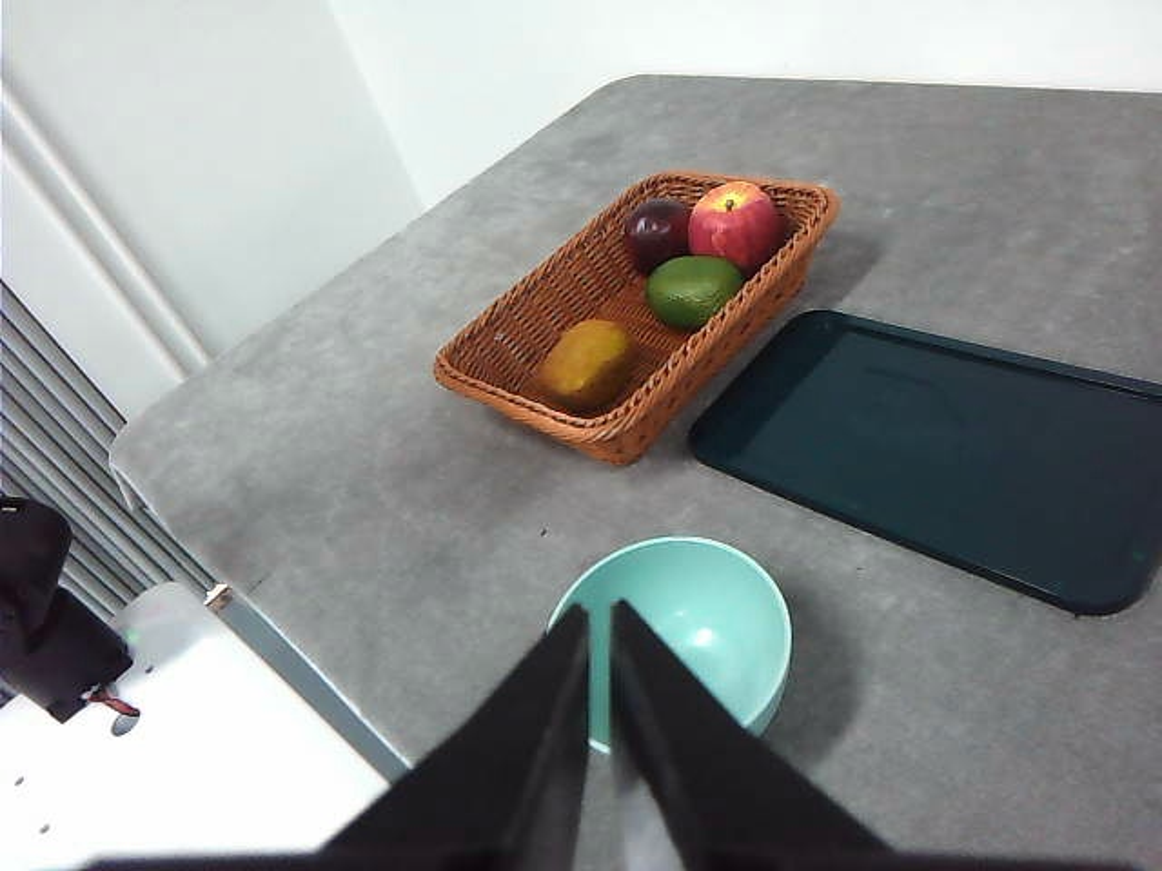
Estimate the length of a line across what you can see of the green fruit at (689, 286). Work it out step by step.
Physical size ≈ 6.1 cm
Edges: (658, 318), (718, 258)
Size in pixels = √((718 - 658)² + (318 - 258)²) = 85 px
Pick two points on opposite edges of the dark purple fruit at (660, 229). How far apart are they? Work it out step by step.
Physical size ≈ 5.6 cm
Edges: (627, 248), (689, 214)
Size in pixels = √((689 - 627)² + (248 - 214)²) = 71 px
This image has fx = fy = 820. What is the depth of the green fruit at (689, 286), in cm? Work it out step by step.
Distance from the camera = focal length · physical size / size in pixels = 820 · 6.1 / 85 = 58.8 cm
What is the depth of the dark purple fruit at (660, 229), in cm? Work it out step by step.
Distance from the camera = focal length · physical size / size in pixels = 820 · 5.6 / 71 = 64.7 cm
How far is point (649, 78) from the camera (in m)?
1.045
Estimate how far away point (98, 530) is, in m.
1.447
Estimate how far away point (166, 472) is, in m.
0.713
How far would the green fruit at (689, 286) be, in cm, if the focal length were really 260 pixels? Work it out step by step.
Distance from the camera = focal length · physical size / size in pixels = 260 · 6.1 / 85 = 18.7 cm
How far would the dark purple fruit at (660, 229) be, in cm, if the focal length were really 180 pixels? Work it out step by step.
Distance from the camera = focal length · physical size / size in pixels = 180 · 5.6 / 71 = 14.2 cm
